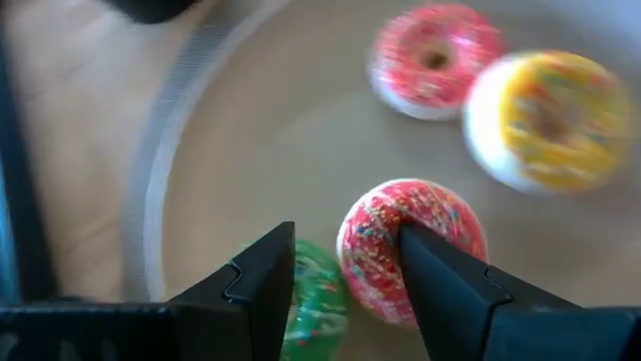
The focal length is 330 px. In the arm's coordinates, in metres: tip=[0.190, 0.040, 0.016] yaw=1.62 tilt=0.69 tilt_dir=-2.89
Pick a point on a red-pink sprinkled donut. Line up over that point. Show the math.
Red-pink sprinkled donut: pixel (377, 251)
Spot straight below the gripper: (352, 239)
Offset right in the image ≈ 0.008 m
Offset up in the image ≈ -0.004 m
Image right, in the arm's axes = (cos(yaw), sin(yaw)) = (cos(1.62), sin(1.62)) = (-0.049, 0.999)
Image up, in the arm's axes = (-sin(yaw), cos(yaw)) = (-0.999, -0.049)
Move = offset right × image right + offset up × image up = 0.008 × (-0.049, 0.999) + (-0.004) × (-0.999, -0.049) = (0.004, 0.008) m
New position = tip + move = (0.190, 0.040) + (0.004, 0.008) = (0.194, 0.048) m
Distance to move = √(0.004² + 0.008²) = 0.009 m
Lined up before the move (within 0.02 m)? 0.009 < 0.02, so yes
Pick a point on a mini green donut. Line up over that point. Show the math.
Mini green donut: pixel (315, 307)
Spot straight below the gripper: (352, 239)
Offset right in the image ≈ -0.014 m
Offset up in the image ≈ -0.021 m
Image right, in the arm's axes = (cos(yaw), sin(yaw)) = (cos(1.62), sin(1.62)) = (-0.049, 0.999)
Image up, in the arm's axes = (-sin(yaw), cos(yaw)) = (-0.999, -0.049)
Move = offset right × image right + offset up × image up = -0.014 × (-0.049, 0.999) + (-0.021) × (-0.999, -0.049) = (0.022, -0.013) m
New position = tip + move = (0.190, 0.040) + (0.022, -0.013) = (0.212, 0.027) m
Distance to move = √(0.022² + (-0.013)²) = 0.026 m
Lined up before the move (within 0.02 m)? 0.026 ≥ 0.02, so no
